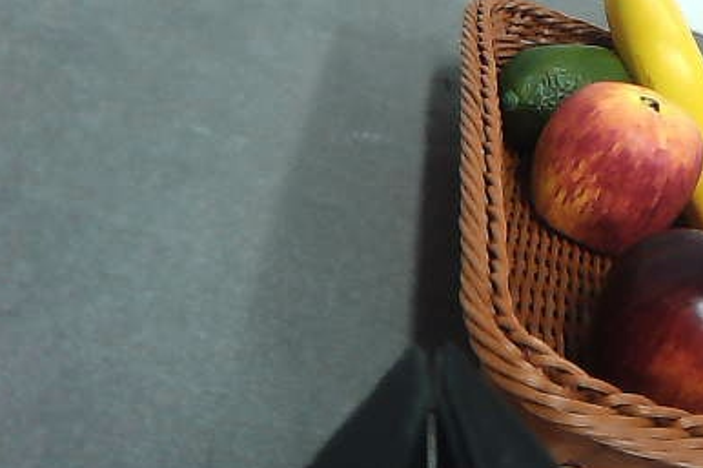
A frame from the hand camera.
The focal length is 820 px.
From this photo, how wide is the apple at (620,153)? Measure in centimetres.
I'd estimate 6.7 cm.

